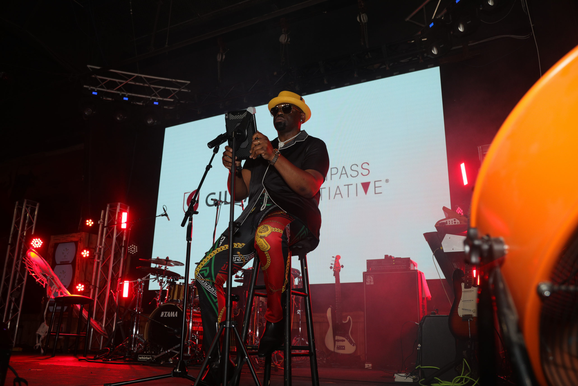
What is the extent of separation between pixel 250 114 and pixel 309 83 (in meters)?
4.13

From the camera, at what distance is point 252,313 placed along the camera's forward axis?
432 centimetres

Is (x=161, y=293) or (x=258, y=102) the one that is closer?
(x=161, y=293)

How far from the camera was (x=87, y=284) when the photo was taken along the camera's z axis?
233 inches

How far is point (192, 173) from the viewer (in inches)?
228

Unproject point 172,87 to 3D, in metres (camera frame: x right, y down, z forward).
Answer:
(-2.05, -1.86, 6.81)

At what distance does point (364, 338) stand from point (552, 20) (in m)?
4.18

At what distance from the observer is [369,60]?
5102 millimetres

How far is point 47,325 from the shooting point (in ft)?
19.6

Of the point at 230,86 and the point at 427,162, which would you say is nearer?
the point at 427,162

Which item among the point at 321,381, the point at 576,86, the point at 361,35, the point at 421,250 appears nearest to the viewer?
the point at 576,86

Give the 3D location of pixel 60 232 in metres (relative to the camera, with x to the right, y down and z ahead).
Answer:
(-4.52, 0.78, 7.64)

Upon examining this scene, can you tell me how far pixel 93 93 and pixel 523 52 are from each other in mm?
6243

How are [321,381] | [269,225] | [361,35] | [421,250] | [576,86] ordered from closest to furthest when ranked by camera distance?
[576,86] → [269,225] → [321,381] → [421,250] → [361,35]

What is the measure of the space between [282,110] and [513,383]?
192 centimetres

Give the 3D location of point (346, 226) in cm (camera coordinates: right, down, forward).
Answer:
(69, 40, 466)

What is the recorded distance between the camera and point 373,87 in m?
5.08

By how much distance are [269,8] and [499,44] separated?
3457 millimetres

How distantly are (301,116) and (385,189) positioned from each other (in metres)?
2.57

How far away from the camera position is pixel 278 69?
6.43m

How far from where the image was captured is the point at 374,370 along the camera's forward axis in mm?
3775

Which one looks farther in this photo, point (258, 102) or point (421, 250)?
point (258, 102)

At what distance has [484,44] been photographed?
16.0 ft
